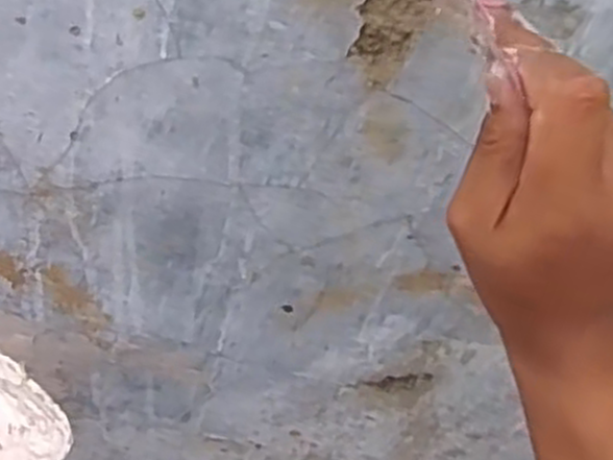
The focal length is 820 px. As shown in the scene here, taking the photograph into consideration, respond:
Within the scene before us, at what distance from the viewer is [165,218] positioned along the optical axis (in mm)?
543

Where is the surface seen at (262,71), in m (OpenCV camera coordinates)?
(-0.027, -0.087, 0.455)

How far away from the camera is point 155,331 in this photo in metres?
0.65

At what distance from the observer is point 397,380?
72.0 centimetres

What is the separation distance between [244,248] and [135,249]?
0.252 ft

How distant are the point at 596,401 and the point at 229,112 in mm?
242

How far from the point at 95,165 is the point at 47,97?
60 millimetres

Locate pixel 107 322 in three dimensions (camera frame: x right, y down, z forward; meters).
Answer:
(-0.160, 0.074, 0.634)

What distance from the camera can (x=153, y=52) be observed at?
0.44m

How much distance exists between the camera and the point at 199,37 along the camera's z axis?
1.421 feet

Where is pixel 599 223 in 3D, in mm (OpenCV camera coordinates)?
(97, -2, 306)

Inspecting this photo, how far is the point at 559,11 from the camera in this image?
1.442 ft

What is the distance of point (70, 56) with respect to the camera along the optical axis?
1.424ft

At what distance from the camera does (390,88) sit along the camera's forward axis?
46.7cm

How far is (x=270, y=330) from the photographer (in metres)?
0.65

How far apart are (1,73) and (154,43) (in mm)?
91
